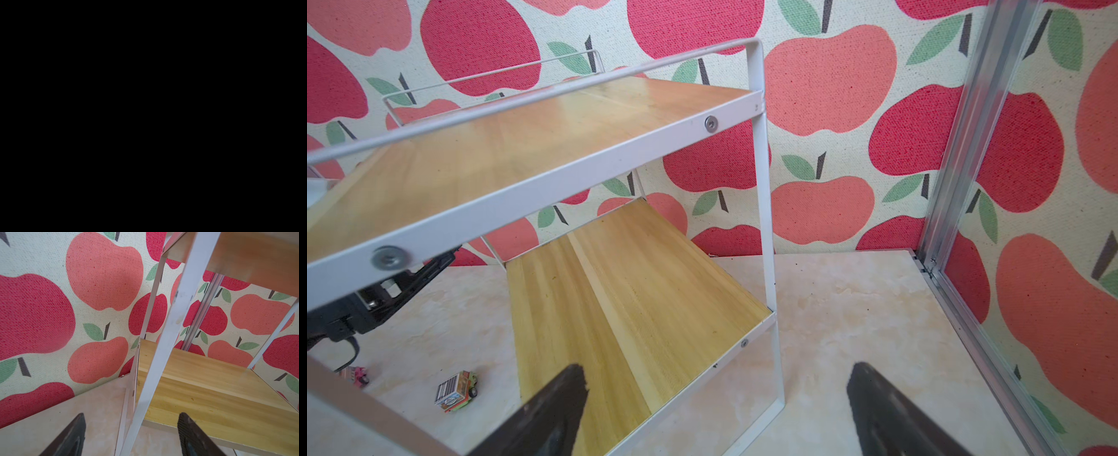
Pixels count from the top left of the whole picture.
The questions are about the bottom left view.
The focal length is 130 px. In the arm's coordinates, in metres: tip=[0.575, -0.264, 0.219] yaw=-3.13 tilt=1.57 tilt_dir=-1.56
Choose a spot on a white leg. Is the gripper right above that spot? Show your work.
White leg: at (160, 362)
Where the gripper would land: (121, 452)
Error right in the picture ≈ 0.018 m
Error up in the picture ≈ 0.027 m
Picture right, in the arm's axes = (cos(yaw), sin(yaw)) = (cos(-3.13), sin(-3.13)) = (-1.000, -0.012)
Picture up, in the arm's axes = (-sin(yaw), cos(yaw)) = (0.012, -1.000)
Move = error right * picture right + error up * picture up = 0.018 * (-1.000, -0.012) + 0.027 * (0.012, -1.000) = (-0.018, -0.027) m
New position = tip + move = (0.575, -0.264) + (-0.018, -0.027) = (0.557, -0.291) m
Length of the move = sqrt((-0.018)^2 + (-0.027)^2) = 0.032 m
Lined up (within 0.02 m)? 0.032 >= 0.02, so no
